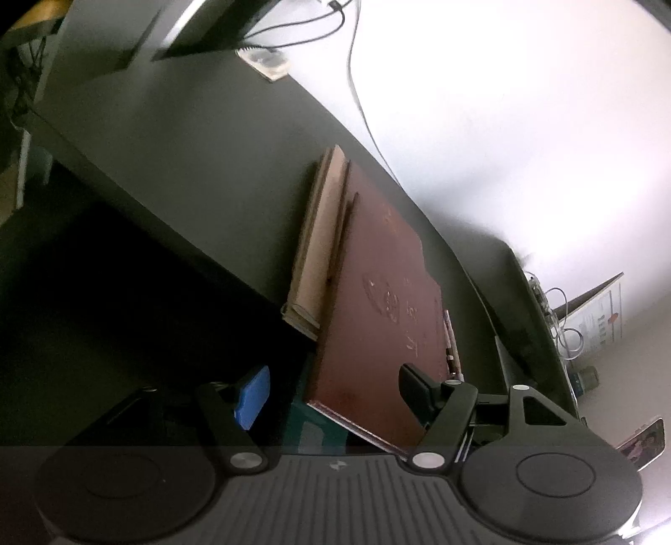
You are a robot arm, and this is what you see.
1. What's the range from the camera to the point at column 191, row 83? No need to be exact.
roughly 9 inches
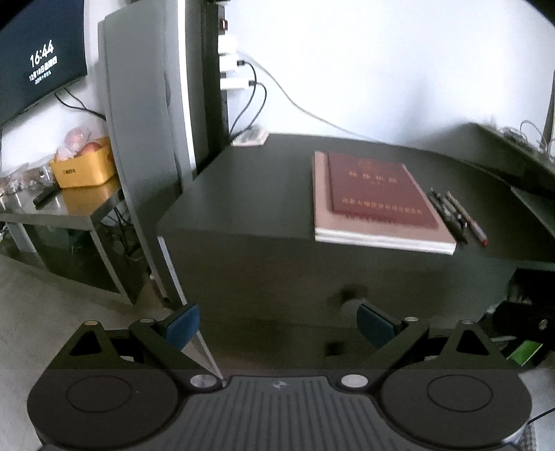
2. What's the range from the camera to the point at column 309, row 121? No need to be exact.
roughly 25 inches
